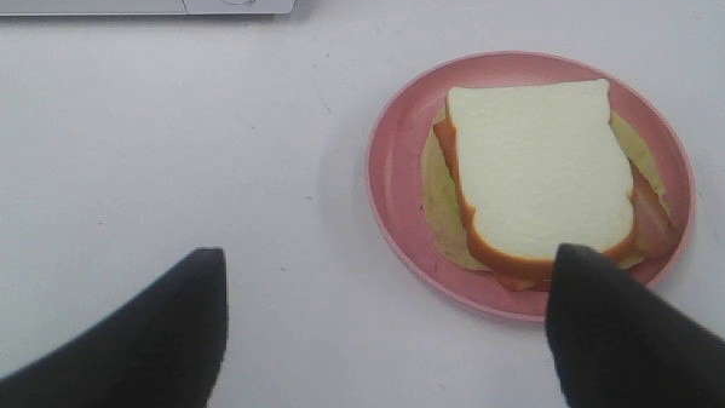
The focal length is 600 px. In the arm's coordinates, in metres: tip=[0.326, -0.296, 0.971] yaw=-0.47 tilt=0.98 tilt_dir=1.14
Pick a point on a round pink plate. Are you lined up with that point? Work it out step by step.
Round pink plate: pixel (393, 170)
Where the gripper would land if lowered vertically: below the image
Gap right in the image ≈ -0.002 m
Gap up in the image ≈ 0.178 m
Image right, in the arm's axes = (cos(yaw), sin(yaw)) = (cos(-0.47), sin(-0.47)) = (0.892, -0.453)
Image up, in the arm's axes = (-sin(yaw), cos(yaw)) = (0.453, 0.892)
Move = gap right × image right + gap up × image up = -0.002 × (0.892, -0.453) + 0.178 × (0.453, 0.892) = (0.079, 0.160) m
New position = tip + move = (0.326, -0.296) + (0.079, 0.160) = (0.405, -0.136) m
Distance to move = √(0.079² + 0.160²) = 0.178 m
Lined up (within 0.02 m)? 0.178 ≥ 0.02, so no
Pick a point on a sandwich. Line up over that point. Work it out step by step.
Sandwich: pixel (539, 170)
Where the gripper would land if lowered vertically: below the image
Gap right in the image ≈ 0.087 m
Gap up in the image ≈ 0.151 m
Image right, in the arm's axes = (cos(yaw), sin(yaw)) = (cos(-0.47), sin(-0.47)) = (0.892, -0.453)
Image up, in the arm's axes = (-sin(yaw), cos(yaw)) = (0.453, 0.892)
Move = gap right × image right + gap up × image up = 0.087 × (0.892, -0.453) + 0.151 × (0.453, 0.892) = (0.146, 0.095) m
New position = tip + move = (0.326, -0.296) + (0.146, 0.095) = (0.472, -0.201) m
Distance to move = √(0.146² + 0.095²) = 0.174 m
Lined up already (within 0.02 m)? 0.174 ≥ 0.02, so no
